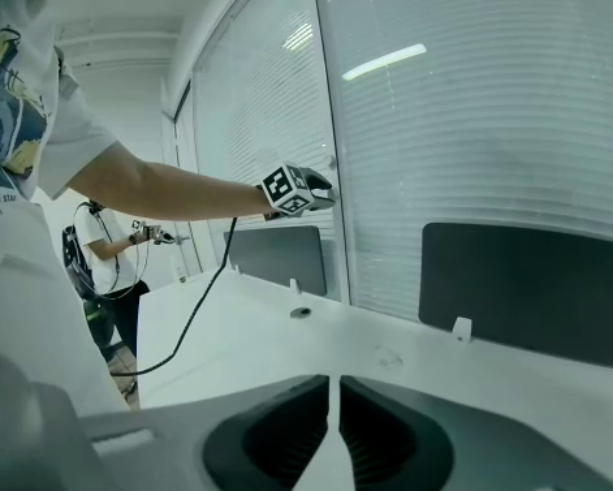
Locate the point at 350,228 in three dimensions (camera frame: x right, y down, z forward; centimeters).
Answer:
(12.0, -4.8, 53.2)

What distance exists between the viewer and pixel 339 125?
0.49m

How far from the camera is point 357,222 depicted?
513mm

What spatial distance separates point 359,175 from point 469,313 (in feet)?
1.34

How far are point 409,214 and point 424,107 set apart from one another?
0.23m

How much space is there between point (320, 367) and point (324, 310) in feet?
0.75

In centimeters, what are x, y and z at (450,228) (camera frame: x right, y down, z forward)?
(27.0, -4.1, 31.7)

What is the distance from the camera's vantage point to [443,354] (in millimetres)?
292

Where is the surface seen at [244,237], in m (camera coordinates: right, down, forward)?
(-0.305, -0.042, 0.963)

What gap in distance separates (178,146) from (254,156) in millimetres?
1696

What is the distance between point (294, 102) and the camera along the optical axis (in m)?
0.59

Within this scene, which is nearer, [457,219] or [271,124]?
[457,219]

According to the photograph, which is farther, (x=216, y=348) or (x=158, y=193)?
(x=216, y=348)

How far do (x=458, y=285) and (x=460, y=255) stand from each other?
0.06 metres

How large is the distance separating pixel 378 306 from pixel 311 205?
325 millimetres

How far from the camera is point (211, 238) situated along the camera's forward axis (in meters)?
1.47

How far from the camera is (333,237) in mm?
580

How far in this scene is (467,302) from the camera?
1.001 ft

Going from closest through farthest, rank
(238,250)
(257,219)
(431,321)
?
1. (431,321)
2. (257,219)
3. (238,250)

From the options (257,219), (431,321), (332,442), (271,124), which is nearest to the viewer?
(332,442)

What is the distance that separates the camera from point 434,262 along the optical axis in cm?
35.1

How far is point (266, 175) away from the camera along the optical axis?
1.265 feet

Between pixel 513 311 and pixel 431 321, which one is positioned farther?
pixel 431 321
